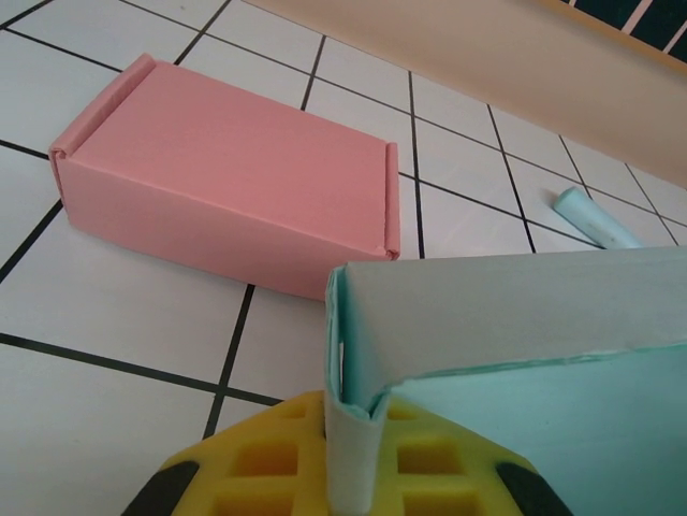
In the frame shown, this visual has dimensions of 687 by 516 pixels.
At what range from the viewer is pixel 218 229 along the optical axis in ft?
0.626

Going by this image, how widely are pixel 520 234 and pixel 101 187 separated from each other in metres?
0.289

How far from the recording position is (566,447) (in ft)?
0.368

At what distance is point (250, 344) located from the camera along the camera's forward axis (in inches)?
7.68

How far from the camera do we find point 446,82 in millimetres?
485

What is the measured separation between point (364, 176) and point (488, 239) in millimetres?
132

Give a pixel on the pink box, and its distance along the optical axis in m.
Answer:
[225, 173], 0.197 m

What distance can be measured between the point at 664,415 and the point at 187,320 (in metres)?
0.176

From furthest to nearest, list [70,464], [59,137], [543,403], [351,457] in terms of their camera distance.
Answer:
[59,137]
[70,464]
[543,403]
[351,457]

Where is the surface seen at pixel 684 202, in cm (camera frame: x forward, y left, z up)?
(51.4, -41.9, 7.1)

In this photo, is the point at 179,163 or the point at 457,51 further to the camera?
the point at 457,51

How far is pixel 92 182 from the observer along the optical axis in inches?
6.98

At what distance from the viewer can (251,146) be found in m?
0.216

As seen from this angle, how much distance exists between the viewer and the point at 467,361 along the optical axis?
0.054 metres

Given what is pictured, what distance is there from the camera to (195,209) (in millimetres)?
184

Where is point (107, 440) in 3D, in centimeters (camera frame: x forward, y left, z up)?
(15.1, 8.4, -6.5)

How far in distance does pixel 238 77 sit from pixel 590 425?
328 mm

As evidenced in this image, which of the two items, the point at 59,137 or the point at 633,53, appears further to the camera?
the point at 633,53
